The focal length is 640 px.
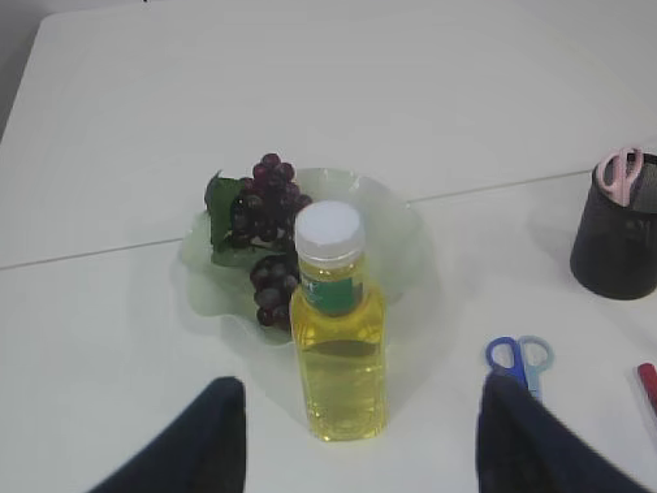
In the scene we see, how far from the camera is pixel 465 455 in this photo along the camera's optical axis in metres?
0.47

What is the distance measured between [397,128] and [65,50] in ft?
1.71

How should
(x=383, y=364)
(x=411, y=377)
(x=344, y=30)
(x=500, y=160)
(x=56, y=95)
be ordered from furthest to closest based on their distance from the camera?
(x=344, y=30) > (x=56, y=95) > (x=500, y=160) > (x=411, y=377) > (x=383, y=364)

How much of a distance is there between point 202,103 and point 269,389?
44.9cm

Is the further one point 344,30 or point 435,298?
point 344,30

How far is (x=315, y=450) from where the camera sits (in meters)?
0.48

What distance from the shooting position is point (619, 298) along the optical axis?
1.843 ft

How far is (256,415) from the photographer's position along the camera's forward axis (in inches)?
19.95

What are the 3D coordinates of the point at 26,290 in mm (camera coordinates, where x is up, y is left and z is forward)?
(-42, 286, 621)

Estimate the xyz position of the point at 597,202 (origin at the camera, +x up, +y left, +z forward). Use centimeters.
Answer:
(3.7, -22.3, 52.6)

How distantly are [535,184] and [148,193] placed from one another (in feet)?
1.38

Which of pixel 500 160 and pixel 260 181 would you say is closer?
pixel 260 181

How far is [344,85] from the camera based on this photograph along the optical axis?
845 mm

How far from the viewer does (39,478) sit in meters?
0.48

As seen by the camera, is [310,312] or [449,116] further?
[449,116]

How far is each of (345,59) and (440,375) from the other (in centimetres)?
52.7

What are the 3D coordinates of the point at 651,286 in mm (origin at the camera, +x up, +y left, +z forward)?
(-35, -283, 557)

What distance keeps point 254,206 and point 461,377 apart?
230 mm

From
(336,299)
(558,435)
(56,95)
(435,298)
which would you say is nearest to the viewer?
(558,435)

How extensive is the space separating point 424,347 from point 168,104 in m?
0.49

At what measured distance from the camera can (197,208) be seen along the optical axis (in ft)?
2.26

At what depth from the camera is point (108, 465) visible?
1.598ft

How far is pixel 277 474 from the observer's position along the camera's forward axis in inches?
18.57
